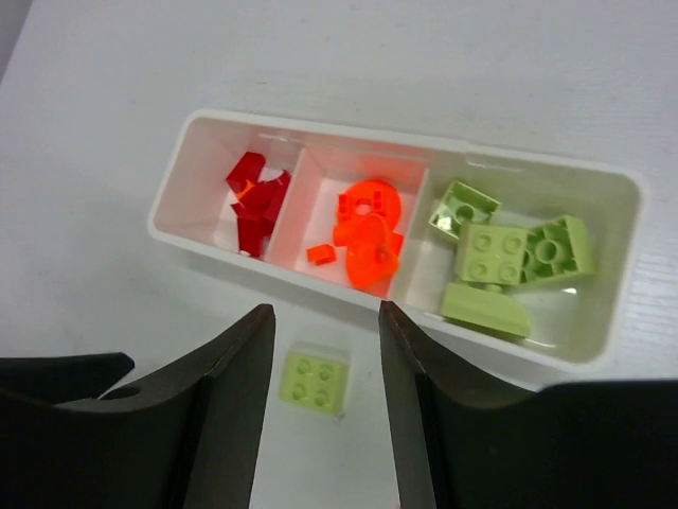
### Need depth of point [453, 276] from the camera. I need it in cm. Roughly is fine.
26

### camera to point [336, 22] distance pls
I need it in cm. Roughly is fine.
35

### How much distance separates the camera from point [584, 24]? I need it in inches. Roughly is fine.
11

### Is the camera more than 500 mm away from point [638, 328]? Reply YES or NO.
NO

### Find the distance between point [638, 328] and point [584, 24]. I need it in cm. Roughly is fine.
20

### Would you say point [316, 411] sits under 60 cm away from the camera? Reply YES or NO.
YES

